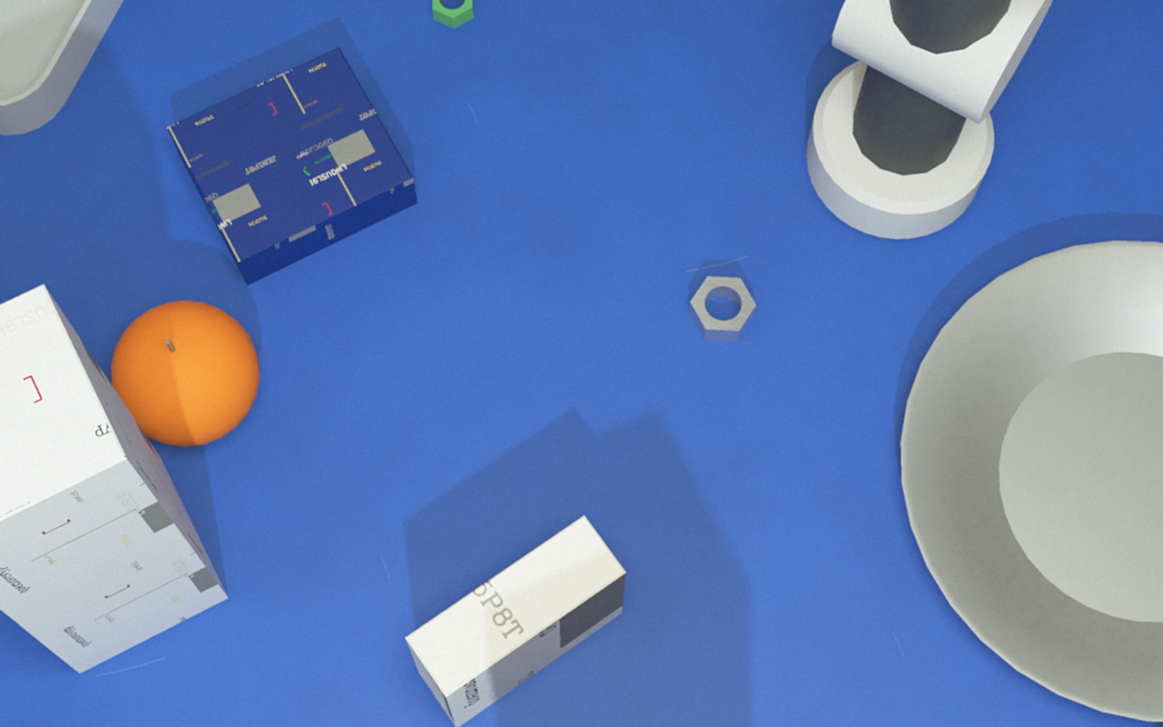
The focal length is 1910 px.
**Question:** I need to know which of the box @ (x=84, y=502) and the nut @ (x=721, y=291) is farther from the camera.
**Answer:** The nut

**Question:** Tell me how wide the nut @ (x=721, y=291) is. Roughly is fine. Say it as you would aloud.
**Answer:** Three centimetres

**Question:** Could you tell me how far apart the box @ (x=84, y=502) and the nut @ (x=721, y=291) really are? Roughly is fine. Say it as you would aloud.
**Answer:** Thirty-three centimetres

